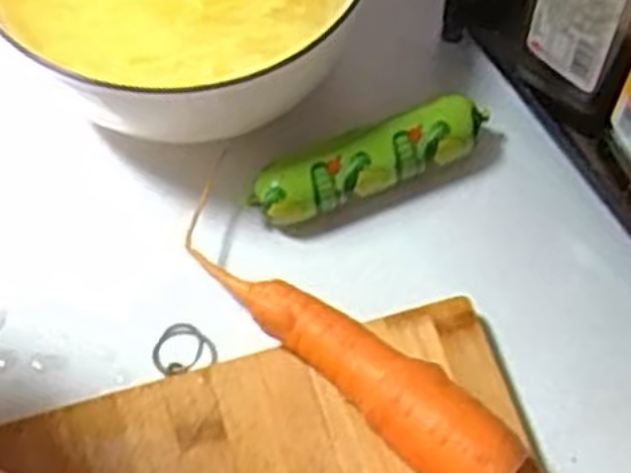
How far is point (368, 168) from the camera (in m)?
0.509
